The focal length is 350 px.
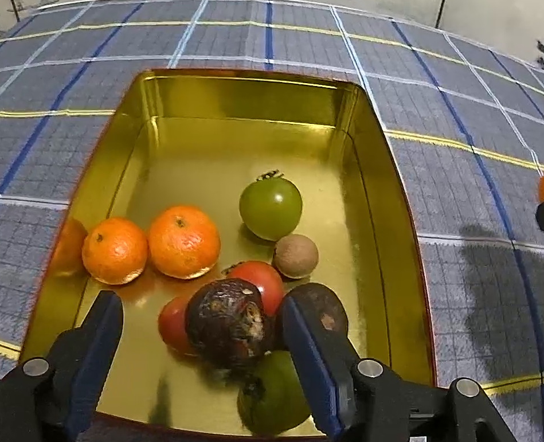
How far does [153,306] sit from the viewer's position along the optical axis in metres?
0.181

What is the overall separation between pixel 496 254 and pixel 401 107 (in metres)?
0.174

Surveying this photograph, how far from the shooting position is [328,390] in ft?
0.254

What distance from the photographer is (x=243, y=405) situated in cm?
15.6

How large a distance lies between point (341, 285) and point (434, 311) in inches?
2.55

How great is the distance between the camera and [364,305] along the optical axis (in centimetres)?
19.9

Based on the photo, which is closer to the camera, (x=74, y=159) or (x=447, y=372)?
(x=447, y=372)

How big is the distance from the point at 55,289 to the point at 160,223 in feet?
0.213

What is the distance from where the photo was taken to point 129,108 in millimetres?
224

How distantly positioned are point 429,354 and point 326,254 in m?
0.096

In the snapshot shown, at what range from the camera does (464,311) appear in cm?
20.3

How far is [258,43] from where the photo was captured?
15.07 inches

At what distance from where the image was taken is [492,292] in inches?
8.38

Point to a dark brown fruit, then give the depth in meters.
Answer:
[227, 331], 0.131 meters

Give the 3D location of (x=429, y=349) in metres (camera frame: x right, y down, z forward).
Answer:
(0.071, 0.055, 0.137)

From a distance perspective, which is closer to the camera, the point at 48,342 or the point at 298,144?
the point at 48,342

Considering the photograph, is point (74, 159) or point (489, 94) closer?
point (74, 159)

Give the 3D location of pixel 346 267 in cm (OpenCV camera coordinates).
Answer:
(4.6, 2.8, 21.3)
